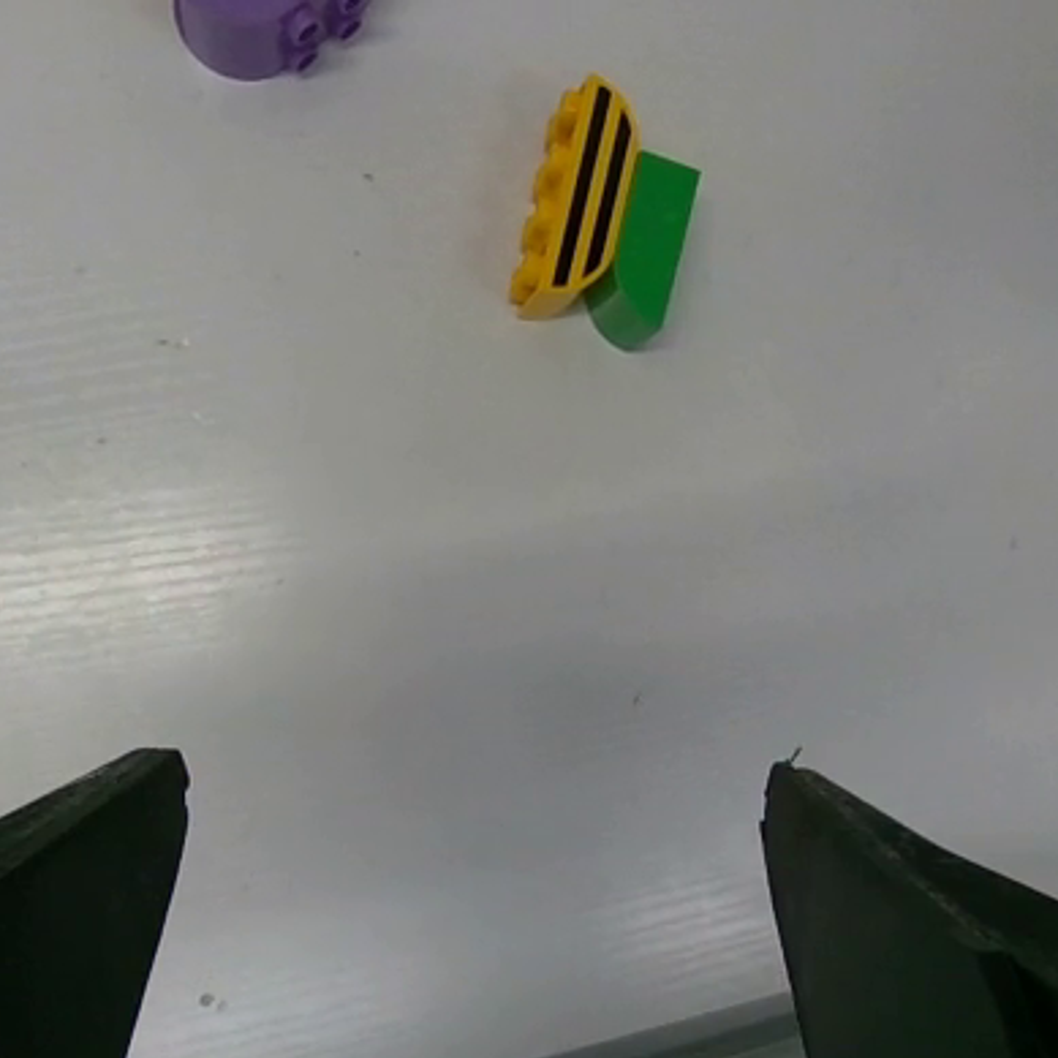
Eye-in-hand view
In image pixel coordinates, with x growing rightward, does the yellow lego @ (569, 232) have a smaller x value than the studded purple lego @ (243, 39)?
A) yes B) no
B
If this photo were mirrored by mistake, on which side of the studded purple lego @ (243, 39) would the plain green lego @ (629, 300) appear, left or right?
A) right B) left
B
